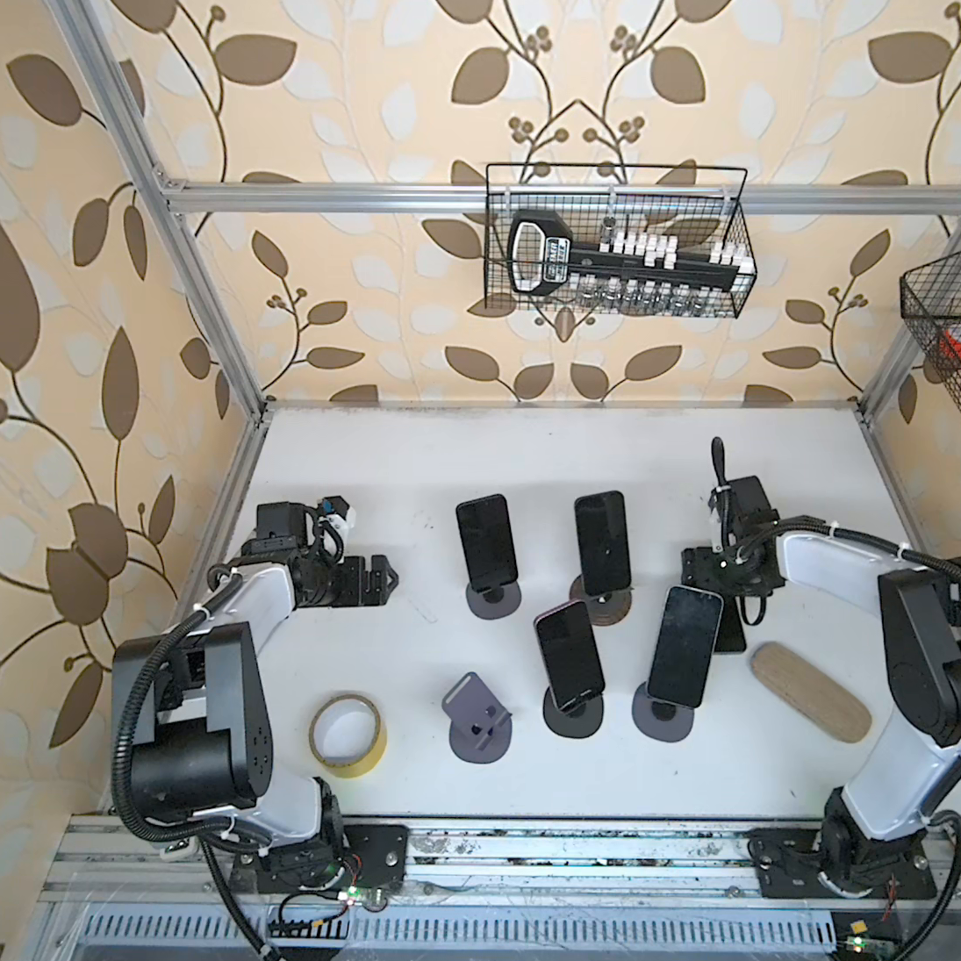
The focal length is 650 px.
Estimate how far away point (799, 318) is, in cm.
110.7
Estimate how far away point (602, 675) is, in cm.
82.3
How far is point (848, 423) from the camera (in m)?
1.21
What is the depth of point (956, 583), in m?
0.54
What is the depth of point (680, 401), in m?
1.27
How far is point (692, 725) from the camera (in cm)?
85.8
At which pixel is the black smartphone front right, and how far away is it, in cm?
(687, 634), 80.9 cm
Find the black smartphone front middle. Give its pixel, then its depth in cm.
(570, 648), 76.8 cm
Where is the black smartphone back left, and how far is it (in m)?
(487, 521), 0.875 m
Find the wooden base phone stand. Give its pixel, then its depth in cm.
(604, 609), 96.4 cm
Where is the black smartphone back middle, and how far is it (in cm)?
(600, 516), 88.2 cm
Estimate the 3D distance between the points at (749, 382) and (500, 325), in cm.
48.9
